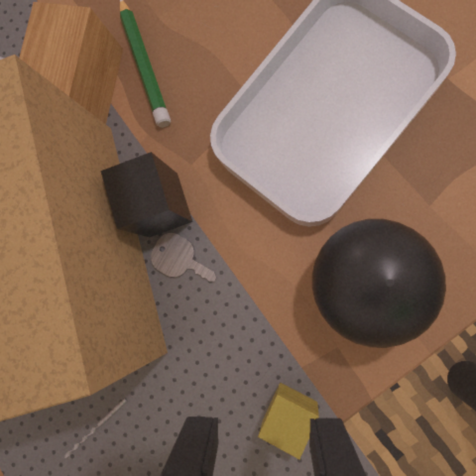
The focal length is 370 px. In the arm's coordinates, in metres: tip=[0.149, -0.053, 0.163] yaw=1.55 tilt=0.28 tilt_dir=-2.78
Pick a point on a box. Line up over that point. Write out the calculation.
Box: at (35, 252)
Spot straight below the gripper: (283, 358)
Offset right in the picture ≈ -0.106 m
Offset up in the picture ≈ 0.062 m
Picture right, in the arm's axes = (cos(yaw), sin(yaw)) = (cos(1.55), sin(1.55)) = (0.021, 1.000)
Picture up, in the arm's axes = (-sin(yaw), cos(yaw)) = (-1.000, 0.021)
Move = offset right × picture right + offset up × picture up = -0.106 × (0.021, 1.000) + 0.062 × (-1.000, 0.021) = (-0.064, -0.105) m
Goal = tip + move = (0.149, -0.053) + (-0.064, -0.105) = (0.085, -0.158) m
Length of the move = √((-0.064)² + (-0.105)²) = 0.123 m
Lined up to begin with (within 0.02 m)? 0.123 ≥ 0.02, so no
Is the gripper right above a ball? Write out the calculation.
Ball: at (379, 283)
Spot straight below the gripper: (283, 358)
Offset right in the picture ≈ 0.048 m
Offset up in the picture ≈ 0.050 m
Picture right, in the arm's axes = (cos(yaw), sin(yaw)) = (cos(1.55), sin(1.55)) = (0.021, 1.000)
Picture up, in the arm's axes = (-sin(yaw), cos(yaw)) = (-1.000, 0.021)
Move = offset right × picture right + offset up × picture up = 0.048 × (0.021, 1.000) + 0.050 × (-1.000, 0.021) = (-0.049, 0.049) m
Goal = tip + move = (0.149, -0.053) + (-0.049, 0.049) = (0.100, -0.004) m
Length of the move = √((-0.049)² + 0.049²) = 0.069 m
Lined up (within 0.02 m)? 0.069 ≥ 0.02, so no
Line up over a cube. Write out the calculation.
Cube: at (289, 420)
Spot straight below the gripper: (283, 358)
Offset right in the picture ≈ 0.006 m
Offset up in the picture ≈ -0.029 m
Picture right, in the arm's axes = (cos(yaw), sin(yaw)) = (cos(1.55), sin(1.55)) = (0.021, 1.000)
Picture up, in the arm's axes = (-sin(yaw), cos(yaw)) = (-1.000, 0.021)
Move = offset right × picture right + offset up × picture up = 0.006 × (0.021, 1.000) + (-0.029) × (-1.000, 0.021) = (0.029, 0.005) m
Goal = tip + move = (0.149, -0.053) + (0.029, 0.005) = (0.178, -0.048) m
Length of the move = √(0.029² + 0.005²) = 0.029 m
Lined up to begin with (within 0.02 m)? 0.029 ≥ 0.02, so no
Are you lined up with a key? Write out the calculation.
Key: at (178, 257)
Spot straight below the gripper: (283, 358)
Offset right in the picture ≈ -0.071 m
Offset up in the picture ≈ 0.066 m
Picture right, in the arm's axes = (cos(yaw), sin(yaw)) = (cos(1.55), sin(1.55)) = (0.021, 1.000)
Picture up, in the arm's axes = (-sin(yaw), cos(yaw)) = (-1.000, 0.021)
Move = offset right × picture right + offset up × picture up = -0.071 × (0.021, 1.000) + 0.066 × (-1.000, 0.021) = (-0.067, -0.070) m
Goal = tip + move = (0.149, -0.053) + (-0.067, -0.070) = (0.082, -0.123) m
Length of the move = √((-0.067)² + (-0.070)²) = 0.097 m
Lined up (within 0.02 m)? 0.097 ≥ 0.02, so no
